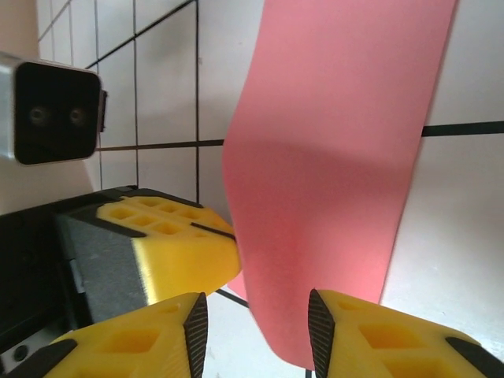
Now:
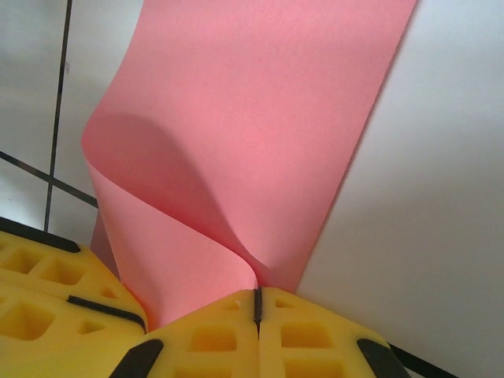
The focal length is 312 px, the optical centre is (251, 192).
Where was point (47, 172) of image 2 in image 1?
[194, 139]
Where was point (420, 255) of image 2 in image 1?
[487, 43]
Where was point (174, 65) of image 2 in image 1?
[276, 17]
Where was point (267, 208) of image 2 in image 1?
[362, 73]
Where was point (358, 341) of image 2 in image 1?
on the gripper
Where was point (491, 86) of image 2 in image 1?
out of view
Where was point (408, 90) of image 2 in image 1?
out of view
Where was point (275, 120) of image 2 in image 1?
[354, 12]
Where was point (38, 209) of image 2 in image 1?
[190, 170]
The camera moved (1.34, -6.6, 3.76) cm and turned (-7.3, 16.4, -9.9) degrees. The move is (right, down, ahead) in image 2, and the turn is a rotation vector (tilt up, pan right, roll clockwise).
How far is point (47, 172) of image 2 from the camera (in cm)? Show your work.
Same point in image 1: (194, 139)
Lens distortion: small
Without the rotation = (194, 139) rotated by (7.3, -16.4, 9.9) degrees = (106, 71)
Parallax in y = 71 − 172 = -101 px
Pixels from centre = 71 − 192 = -121 px
Depth = (focal length × move down − pixels from centre × move ahead) ÷ parallax = (312 × (-6.6) − (-121) × 3.76) ÷ (-101) = (-2059.2 − (-454.96)) ÷ (-101) = -1604.24 ÷ (-101) = 15.9 cm
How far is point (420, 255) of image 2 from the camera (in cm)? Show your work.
Same point in image 1: (487, 43)
Lens distortion: small
Without the rotation = (487, 43) rotated by (7.3, -16.4, 9.9) degrees = (399, 53)
Parallax in y = 53 − 255 = -202 px
Pixels from centre = 53 − 192 = -139 px
Depth = (focal length × move down − pixels from centre × move ahead) ÷ parallax = (312 × (-6.6) − (-139) × 3.76) ÷ (-202) = (-2059.2 − (-522.64)) ÷ (-202) = -1536.56 ÷ (-202) = 7.6 cm
